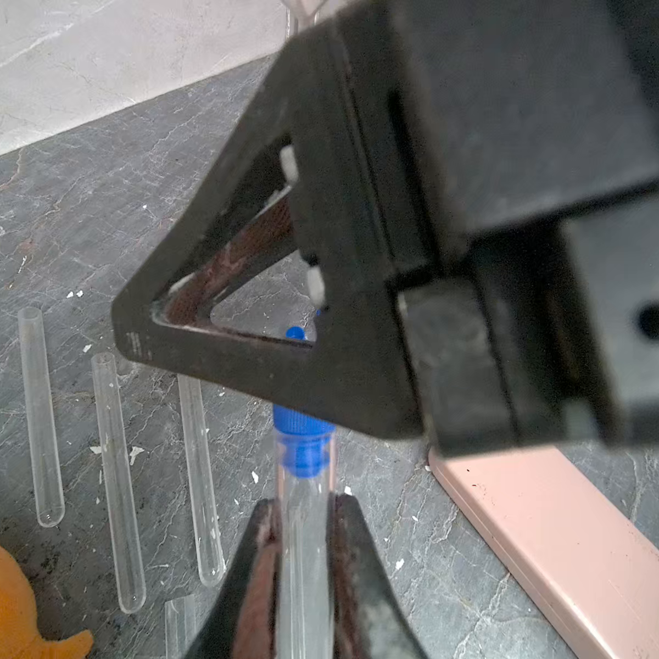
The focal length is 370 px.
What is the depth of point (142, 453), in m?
0.246
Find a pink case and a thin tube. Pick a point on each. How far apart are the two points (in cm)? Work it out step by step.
Pink case: pixel (624, 607), depth ≈ 19.6 cm
Thin tube: pixel (195, 433), depth ≈ 25.0 cm
Difference across the image ≈ 25.4 cm
Depth difference = 25.0 − 19.6 = 5.4 cm
Straight-line distance = √(difference across the image² + depth difference²) = √(25.4² + 5.4²) = 26.0 cm
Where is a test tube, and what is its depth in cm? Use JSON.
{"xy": [129, 577], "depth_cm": 20.8}
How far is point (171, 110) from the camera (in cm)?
46.5
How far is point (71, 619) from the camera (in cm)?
19.7
